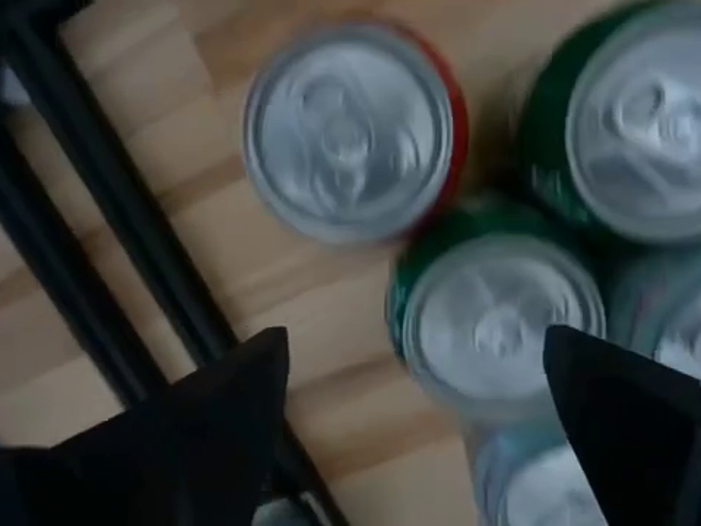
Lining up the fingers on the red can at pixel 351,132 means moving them 15 mm to the left and 47 mm up.
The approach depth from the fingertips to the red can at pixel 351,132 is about 27 mm.
